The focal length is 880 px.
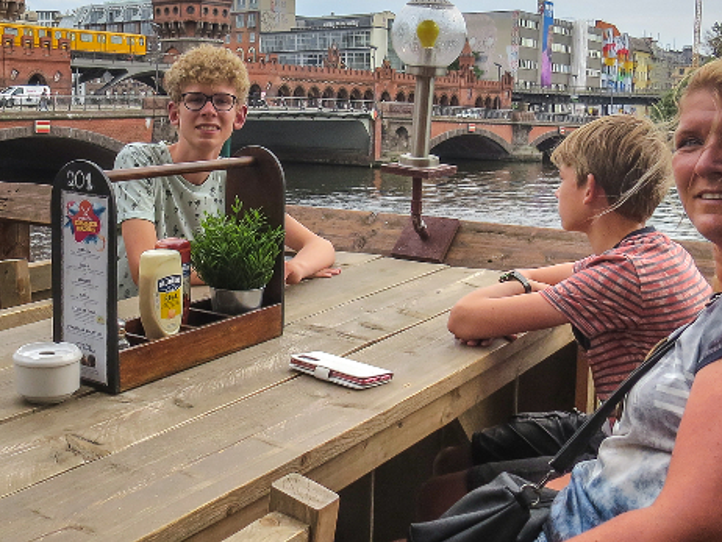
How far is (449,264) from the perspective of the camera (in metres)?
2.95

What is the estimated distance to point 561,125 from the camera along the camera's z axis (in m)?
45.7

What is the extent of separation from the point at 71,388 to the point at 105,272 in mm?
185

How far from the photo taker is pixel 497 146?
44363mm

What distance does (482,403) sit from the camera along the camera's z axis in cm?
219

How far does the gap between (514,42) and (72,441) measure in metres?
73.6

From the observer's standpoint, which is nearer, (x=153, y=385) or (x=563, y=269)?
(x=153, y=385)

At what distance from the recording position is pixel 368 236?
3.17 m

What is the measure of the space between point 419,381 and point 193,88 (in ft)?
3.48

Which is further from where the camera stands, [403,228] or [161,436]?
[403,228]

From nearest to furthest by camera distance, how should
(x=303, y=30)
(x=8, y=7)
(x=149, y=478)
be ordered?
(x=149, y=478), (x=8, y=7), (x=303, y=30)

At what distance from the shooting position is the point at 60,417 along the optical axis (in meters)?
1.28

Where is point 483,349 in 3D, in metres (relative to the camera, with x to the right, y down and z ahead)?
(0.24, 0.15, 1.76)

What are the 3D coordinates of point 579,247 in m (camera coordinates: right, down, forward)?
(0.64, -0.07, 2.66)

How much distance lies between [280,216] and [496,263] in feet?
3.97

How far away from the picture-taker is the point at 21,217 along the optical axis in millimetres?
3579

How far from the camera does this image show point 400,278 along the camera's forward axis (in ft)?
7.96

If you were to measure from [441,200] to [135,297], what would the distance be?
82.1ft

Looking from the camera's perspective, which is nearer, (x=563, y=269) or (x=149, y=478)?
(x=149, y=478)

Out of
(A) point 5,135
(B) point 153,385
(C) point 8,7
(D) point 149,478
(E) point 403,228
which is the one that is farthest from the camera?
(C) point 8,7

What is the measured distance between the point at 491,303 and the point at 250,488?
782mm

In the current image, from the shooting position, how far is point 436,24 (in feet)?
11.6

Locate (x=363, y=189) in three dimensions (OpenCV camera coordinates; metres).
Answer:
(0.06, -2.82, 30.31)
